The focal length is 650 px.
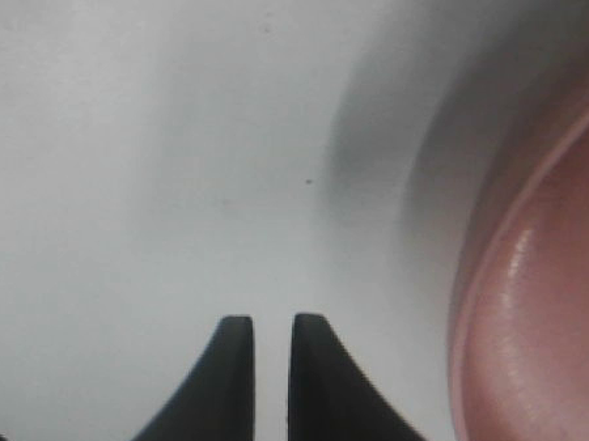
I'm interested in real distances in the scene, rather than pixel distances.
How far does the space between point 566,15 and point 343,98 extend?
0.06 m

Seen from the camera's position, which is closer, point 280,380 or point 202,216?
point 202,216

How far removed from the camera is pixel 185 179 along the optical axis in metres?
0.18

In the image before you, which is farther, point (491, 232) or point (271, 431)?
point (271, 431)

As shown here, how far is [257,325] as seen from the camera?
198 mm

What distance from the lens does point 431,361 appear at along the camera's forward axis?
20.5cm

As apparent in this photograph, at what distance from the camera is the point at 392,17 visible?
16.3 centimetres

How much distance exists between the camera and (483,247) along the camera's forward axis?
17.9 cm

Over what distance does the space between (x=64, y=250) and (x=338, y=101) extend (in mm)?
89

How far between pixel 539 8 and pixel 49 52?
0.12 m

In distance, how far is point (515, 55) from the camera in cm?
16.8

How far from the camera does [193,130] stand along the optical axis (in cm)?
17.3

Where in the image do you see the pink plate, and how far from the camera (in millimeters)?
[580,336], 200 millimeters

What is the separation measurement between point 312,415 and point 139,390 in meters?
0.13

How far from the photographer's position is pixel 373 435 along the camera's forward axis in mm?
80

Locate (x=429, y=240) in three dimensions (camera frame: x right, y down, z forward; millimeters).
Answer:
(38, 5, 188)

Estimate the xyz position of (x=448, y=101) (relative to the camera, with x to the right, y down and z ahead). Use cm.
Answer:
(4.0, -3.1, 17.2)

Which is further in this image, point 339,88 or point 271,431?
point 271,431
